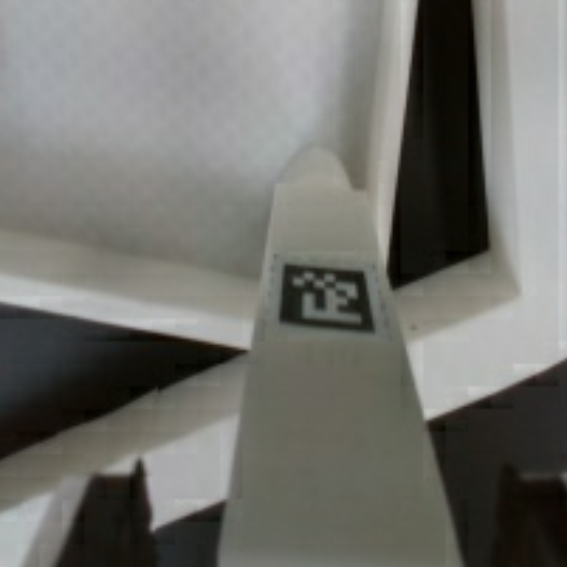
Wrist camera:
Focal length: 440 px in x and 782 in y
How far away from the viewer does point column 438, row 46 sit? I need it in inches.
6.7
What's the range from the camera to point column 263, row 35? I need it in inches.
6.7
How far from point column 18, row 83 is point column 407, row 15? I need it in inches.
5.9
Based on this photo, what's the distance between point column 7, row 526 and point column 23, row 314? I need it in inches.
2.0
